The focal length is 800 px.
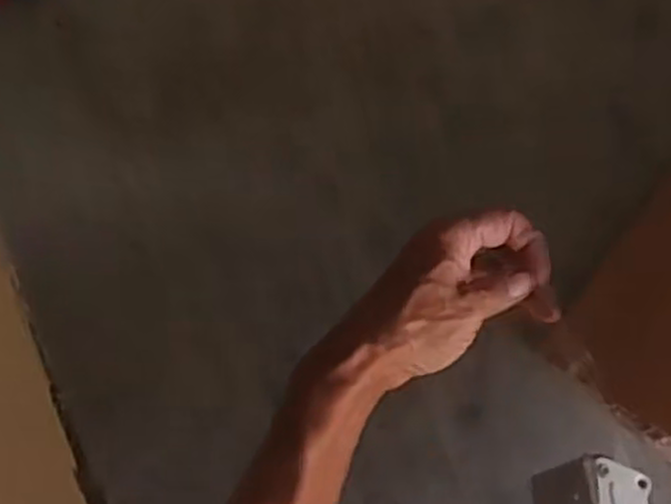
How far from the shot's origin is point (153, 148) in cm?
67.8

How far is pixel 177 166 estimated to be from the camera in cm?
67.1

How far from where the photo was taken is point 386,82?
25.01 inches

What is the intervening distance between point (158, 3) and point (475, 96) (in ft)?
0.870

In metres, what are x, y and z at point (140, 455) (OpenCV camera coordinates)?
(-0.151, 0.160, 0.630)

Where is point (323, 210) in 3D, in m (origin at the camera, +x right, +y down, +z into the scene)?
(-0.008, -0.030, 0.633)

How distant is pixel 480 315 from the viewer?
437 millimetres

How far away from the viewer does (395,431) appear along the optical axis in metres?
0.598

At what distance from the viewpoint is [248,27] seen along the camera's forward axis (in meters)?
0.672

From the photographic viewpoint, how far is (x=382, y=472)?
1.961ft

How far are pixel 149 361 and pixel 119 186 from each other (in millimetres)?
141

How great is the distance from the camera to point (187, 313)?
0.646 m

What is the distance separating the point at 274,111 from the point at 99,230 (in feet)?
0.548

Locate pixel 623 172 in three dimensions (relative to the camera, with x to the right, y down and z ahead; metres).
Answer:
(0.209, -0.057, 0.573)

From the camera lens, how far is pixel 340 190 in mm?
631

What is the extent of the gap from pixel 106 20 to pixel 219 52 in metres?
0.094

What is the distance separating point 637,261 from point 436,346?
0.186m
